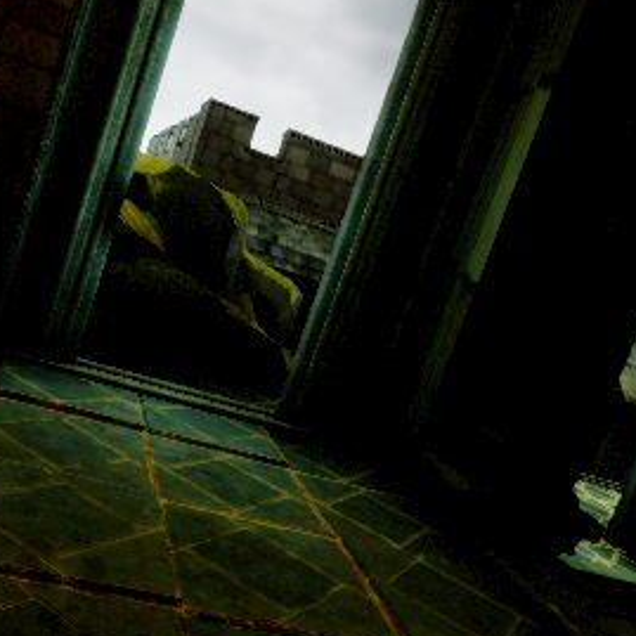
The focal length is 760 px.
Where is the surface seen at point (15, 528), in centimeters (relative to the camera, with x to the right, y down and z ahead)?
(-132, 91, 315)

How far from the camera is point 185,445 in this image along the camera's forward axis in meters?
5.18

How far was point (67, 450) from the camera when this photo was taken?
170 inches

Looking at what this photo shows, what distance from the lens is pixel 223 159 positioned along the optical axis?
19.3 metres

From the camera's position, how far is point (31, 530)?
318cm

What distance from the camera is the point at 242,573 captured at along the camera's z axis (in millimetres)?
3589

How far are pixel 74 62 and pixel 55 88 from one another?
30cm

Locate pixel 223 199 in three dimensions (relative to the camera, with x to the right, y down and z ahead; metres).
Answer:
(-1.54, -1.83, 11.82)

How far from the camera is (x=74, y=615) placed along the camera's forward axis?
2743 millimetres

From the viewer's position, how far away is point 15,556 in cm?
293

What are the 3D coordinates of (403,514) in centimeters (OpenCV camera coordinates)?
(58, 141, 541)

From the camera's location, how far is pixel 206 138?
62.6ft

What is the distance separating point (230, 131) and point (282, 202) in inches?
88.0

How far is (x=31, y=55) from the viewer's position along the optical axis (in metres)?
5.21
